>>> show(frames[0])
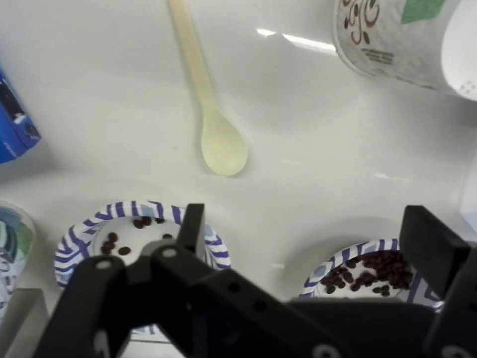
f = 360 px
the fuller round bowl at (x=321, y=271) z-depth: 0.33 m
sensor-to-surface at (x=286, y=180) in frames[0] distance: 0.32 m
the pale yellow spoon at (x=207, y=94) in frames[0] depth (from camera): 0.28 m
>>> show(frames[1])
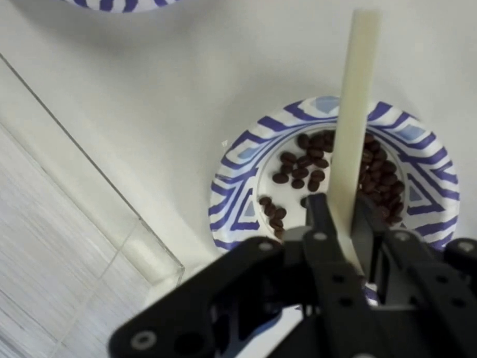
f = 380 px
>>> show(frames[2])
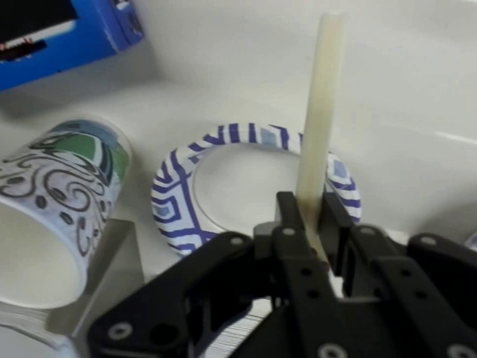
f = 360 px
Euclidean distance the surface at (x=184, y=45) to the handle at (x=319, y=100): 0.11 m
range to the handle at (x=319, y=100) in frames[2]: 0.16 m
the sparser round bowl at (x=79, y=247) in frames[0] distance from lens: 0.31 m
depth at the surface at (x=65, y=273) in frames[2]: 0.21 m
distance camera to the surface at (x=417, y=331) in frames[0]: 0.09 m
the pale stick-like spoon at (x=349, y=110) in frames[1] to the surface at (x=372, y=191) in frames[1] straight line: 0.11 m
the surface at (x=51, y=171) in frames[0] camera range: 0.30 m
